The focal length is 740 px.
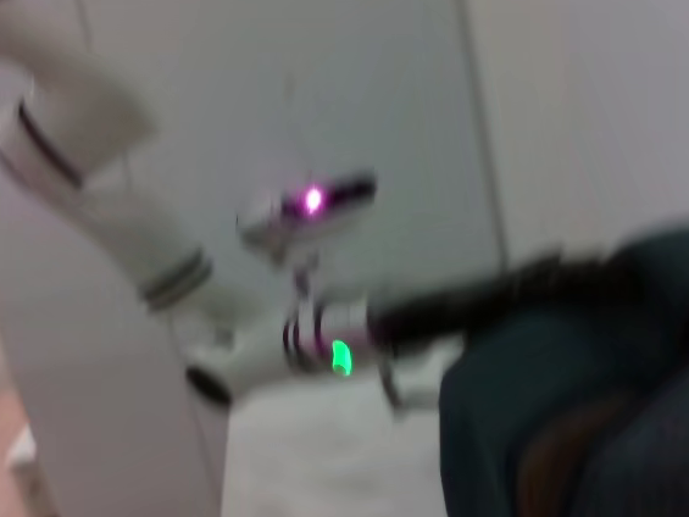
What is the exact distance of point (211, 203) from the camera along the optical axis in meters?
1.506

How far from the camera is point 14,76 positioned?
138.5 cm

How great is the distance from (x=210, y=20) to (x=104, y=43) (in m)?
0.210

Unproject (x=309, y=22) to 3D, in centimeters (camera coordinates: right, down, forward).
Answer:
(-6.9, -45.9, 144.8)

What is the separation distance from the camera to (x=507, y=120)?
132.2cm

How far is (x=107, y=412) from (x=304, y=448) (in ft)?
3.248

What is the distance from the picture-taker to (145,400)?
1536 millimetres

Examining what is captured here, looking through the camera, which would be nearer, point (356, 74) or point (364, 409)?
point (364, 409)

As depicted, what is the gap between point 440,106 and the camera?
1.481 m

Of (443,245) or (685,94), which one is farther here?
(443,245)

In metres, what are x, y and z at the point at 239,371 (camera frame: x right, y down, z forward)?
(-0.073, 0.079, 0.515)

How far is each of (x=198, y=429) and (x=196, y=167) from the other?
0.545m

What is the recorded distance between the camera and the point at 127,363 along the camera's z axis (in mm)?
1523

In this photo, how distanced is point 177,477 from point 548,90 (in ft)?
3.519

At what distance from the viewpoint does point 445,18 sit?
145.4 cm

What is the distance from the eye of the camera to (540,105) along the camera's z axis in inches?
46.39

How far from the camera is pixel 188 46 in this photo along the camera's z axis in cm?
145.0

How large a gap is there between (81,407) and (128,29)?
769 mm

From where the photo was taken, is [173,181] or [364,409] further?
[173,181]

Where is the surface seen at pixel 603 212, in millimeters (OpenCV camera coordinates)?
(365, -65, 1050)

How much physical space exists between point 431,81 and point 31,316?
0.931 m
